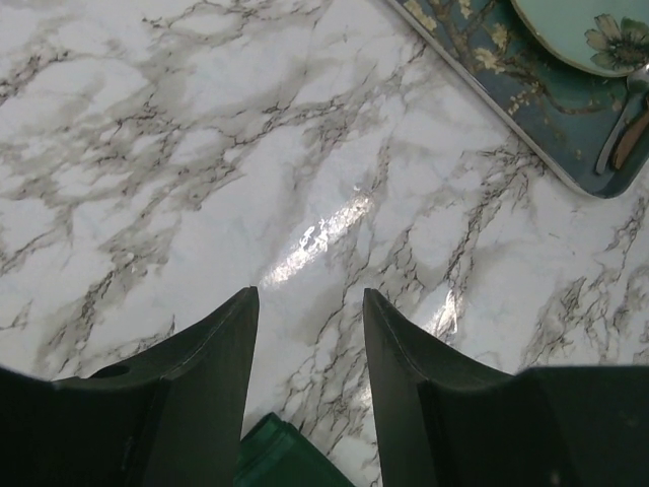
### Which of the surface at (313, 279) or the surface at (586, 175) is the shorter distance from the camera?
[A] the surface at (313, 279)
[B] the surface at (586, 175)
[A] the surface at (313, 279)

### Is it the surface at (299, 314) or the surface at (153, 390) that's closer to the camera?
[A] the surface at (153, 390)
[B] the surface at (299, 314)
[A] the surface at (153, 390)

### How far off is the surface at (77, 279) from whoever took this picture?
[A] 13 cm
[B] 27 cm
[B] 27 cm

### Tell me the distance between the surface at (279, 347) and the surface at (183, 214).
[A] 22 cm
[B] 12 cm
[B] 12 cm

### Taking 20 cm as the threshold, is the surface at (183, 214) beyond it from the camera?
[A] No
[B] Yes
[B] Yes

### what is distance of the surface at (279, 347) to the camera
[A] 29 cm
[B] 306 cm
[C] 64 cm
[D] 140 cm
[A] 29 cm

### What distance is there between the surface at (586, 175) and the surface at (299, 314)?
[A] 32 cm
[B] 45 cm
[A] 32 cm

